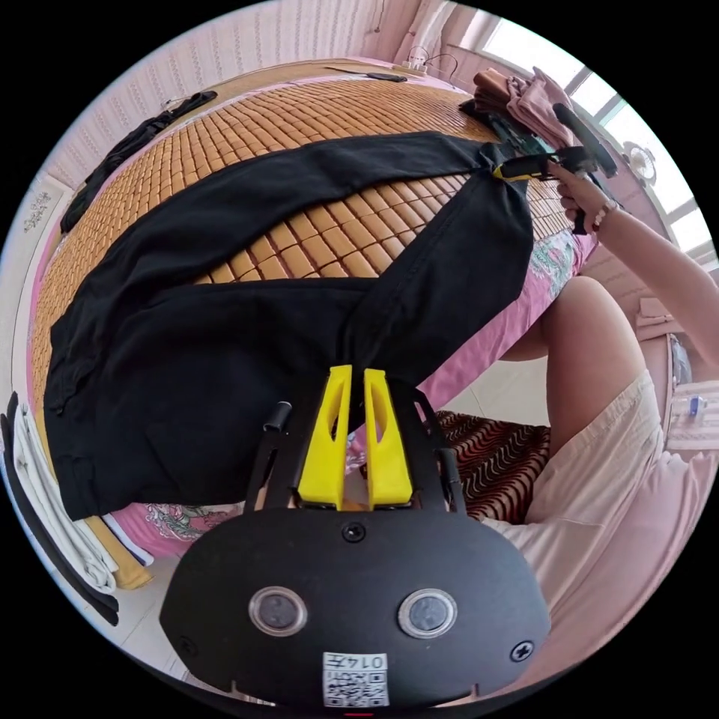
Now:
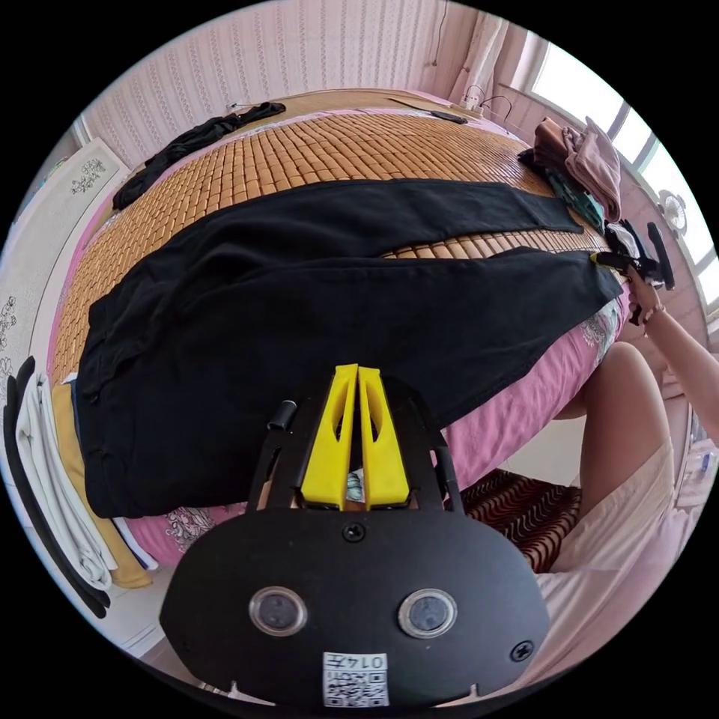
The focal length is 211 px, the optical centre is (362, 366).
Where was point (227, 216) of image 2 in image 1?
[149, 221]
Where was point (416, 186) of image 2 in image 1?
[330, 146]
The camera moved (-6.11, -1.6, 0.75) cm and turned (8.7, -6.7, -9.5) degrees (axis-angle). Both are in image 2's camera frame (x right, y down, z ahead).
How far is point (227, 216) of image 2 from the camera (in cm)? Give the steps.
Match in image 1: (149, 221)
Lens distortion: too large to triangulate
Depth ≈ 23.5 cm
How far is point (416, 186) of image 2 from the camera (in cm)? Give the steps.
Match in image 1: (330, 146)
Lens distortion: too large to triangulate
Depth ≈ 27.8 cm
